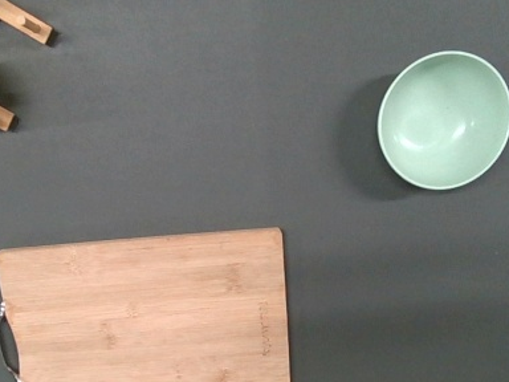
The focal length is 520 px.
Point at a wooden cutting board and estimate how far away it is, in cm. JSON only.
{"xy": [150, 330], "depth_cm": 61.2}
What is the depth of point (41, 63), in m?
0.546
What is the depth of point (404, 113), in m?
0.550
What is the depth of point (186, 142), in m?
0.568
